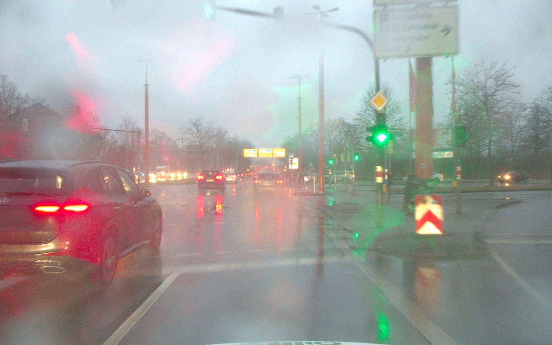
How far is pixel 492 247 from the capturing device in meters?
9.27

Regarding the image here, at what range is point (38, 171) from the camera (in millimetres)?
4857

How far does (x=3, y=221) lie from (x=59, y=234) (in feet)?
1.81

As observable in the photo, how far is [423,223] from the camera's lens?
9426 millimetres

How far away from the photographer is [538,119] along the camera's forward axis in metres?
65.6

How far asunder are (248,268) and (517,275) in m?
5.18

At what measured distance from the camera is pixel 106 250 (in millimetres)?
5961

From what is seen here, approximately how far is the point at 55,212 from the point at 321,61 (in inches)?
317

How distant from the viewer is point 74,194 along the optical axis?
203 inches

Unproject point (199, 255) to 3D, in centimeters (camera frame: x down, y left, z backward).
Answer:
(152, 151, -867)

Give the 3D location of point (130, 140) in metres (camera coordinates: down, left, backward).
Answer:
(-2.65, 14.25, -43.98)

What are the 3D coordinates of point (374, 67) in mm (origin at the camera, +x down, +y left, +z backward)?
(-2703, -2613, -12956)

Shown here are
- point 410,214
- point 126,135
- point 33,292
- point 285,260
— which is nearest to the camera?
point 33,292

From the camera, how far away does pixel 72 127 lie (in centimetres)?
4517

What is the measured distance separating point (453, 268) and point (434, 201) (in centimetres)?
130

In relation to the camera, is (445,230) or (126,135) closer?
(445,230)

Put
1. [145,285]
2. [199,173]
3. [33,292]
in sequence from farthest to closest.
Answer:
[199,173], [145,285], [33,292]

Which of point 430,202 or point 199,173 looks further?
point 199,173

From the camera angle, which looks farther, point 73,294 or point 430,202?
point 430,202

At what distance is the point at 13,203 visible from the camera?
15.6ft

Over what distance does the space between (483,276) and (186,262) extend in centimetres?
565

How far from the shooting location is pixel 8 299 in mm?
4504

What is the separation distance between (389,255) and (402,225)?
0.64 meters
